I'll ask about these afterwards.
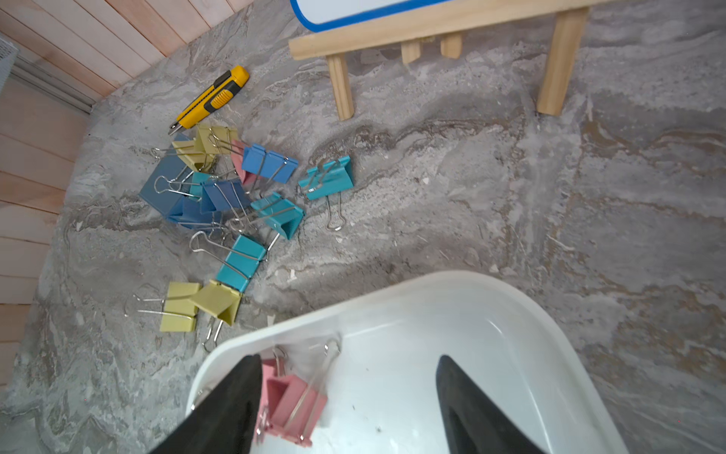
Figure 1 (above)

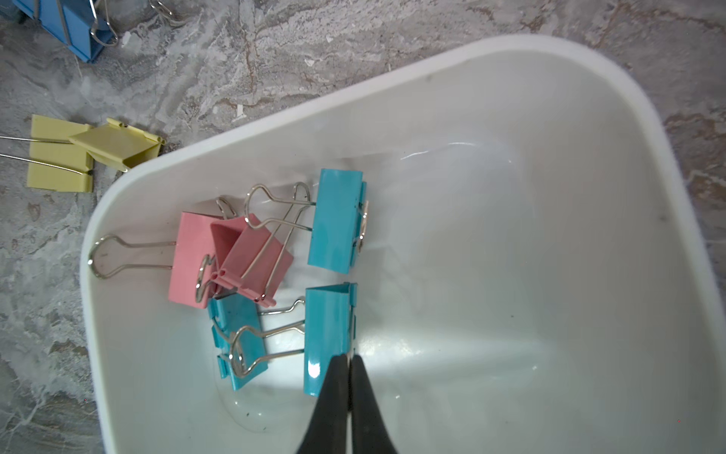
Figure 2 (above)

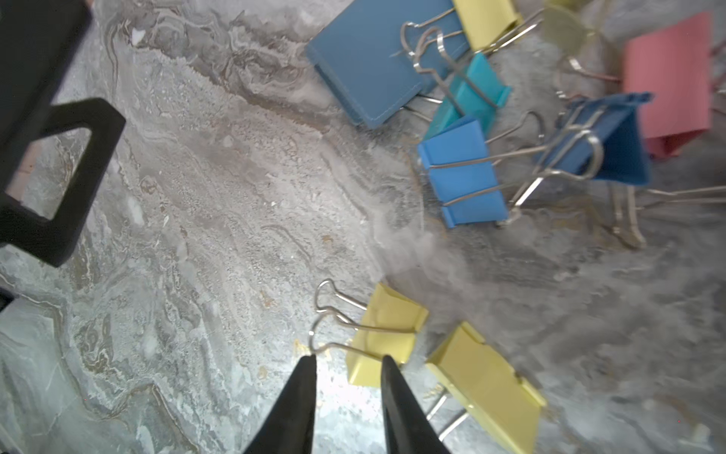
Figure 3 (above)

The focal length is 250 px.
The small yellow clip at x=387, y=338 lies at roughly 0.141 m from the camera.
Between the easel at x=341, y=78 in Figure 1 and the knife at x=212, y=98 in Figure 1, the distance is 0.244 m.
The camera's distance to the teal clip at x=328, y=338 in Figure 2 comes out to 0.133 m.
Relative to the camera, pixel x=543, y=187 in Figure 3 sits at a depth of 0.143 m.
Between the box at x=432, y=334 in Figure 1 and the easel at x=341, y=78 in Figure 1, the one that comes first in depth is the box.
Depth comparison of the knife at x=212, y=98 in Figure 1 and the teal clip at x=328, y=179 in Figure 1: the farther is the knife.
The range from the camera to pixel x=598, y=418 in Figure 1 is 0.106 m.
